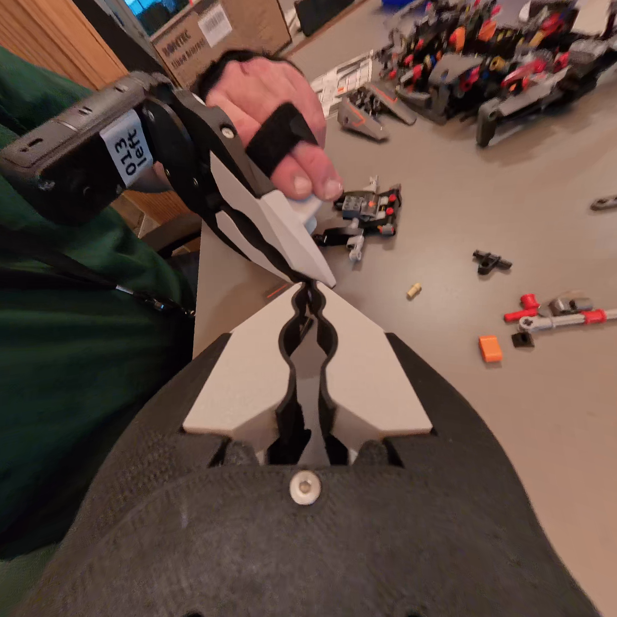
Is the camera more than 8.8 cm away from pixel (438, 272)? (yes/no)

Yes

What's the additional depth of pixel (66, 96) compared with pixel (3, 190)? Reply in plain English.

Roughly 7.2 cm farther from the camera.

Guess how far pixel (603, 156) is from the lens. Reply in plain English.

Somewhere near 18.3 cm.

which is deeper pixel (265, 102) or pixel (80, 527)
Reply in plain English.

It would be pixel (265, 102).

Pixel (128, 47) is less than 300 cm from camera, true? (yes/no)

Yes

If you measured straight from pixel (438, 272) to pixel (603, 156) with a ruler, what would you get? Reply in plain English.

About 13.8 cm apart.

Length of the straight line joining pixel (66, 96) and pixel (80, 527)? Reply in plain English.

About 42.8 cm.

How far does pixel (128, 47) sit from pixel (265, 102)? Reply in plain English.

Straight line: 142.0 cm.

